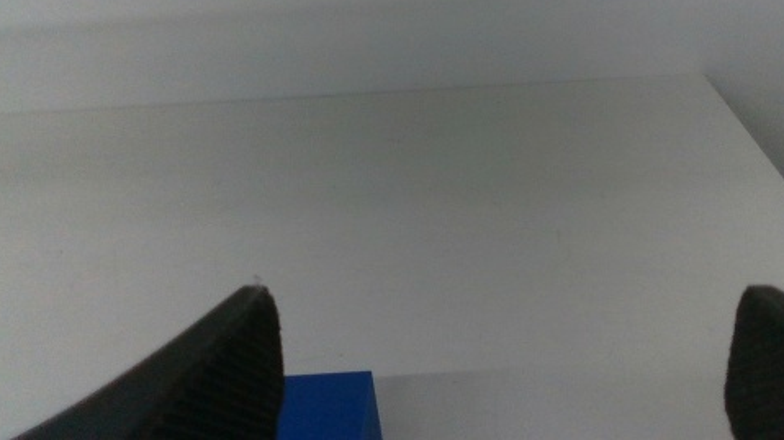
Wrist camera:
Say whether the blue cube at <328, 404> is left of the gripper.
yes
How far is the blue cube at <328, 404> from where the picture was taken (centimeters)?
27.5 cm
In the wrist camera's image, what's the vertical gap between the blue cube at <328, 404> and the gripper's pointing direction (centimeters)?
11.2 cm down
